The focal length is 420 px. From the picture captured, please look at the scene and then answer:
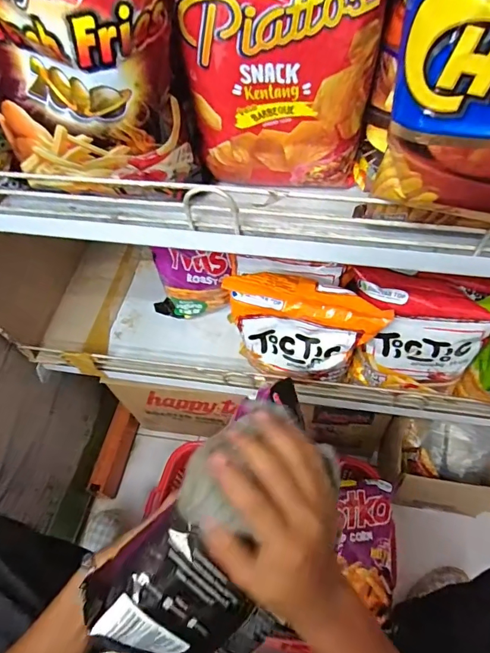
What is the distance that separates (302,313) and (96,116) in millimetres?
260

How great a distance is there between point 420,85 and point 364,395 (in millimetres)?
428

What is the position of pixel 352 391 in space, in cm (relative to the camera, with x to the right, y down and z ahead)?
(15.1, 9.2, 58.5)

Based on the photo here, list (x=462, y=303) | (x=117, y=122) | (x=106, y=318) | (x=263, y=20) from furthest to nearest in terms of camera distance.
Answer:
1. (x=106, y=318)
2. (x=462, y=303)
3. (x=117, y=122)
4. (x=263, y=20)

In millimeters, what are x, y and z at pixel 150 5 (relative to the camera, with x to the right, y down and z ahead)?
(-54, -185, 251)

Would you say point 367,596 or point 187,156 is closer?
point 187,156

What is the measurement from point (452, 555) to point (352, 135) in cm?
91.7

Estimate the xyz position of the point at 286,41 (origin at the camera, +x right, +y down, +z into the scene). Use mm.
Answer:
(27, -178, 269)

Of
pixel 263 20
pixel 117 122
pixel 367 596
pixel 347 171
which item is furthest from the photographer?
pixel 367 596

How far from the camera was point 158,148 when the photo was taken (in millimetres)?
321

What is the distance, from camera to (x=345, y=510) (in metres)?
0.623

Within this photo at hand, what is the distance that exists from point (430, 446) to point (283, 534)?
676mm

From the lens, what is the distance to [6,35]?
0.287 metres

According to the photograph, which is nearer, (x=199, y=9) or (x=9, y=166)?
(x=199, y=9)

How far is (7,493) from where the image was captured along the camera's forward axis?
0.657 m

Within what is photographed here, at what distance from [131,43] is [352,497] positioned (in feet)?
2.004

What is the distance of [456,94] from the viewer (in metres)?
0.222

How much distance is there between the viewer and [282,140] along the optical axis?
0.337m

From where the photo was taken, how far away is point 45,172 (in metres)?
0.357

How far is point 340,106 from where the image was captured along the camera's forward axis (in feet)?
1.009

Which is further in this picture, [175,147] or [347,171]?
[347,171]

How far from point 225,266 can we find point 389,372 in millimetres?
252

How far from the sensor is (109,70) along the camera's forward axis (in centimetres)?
26.3
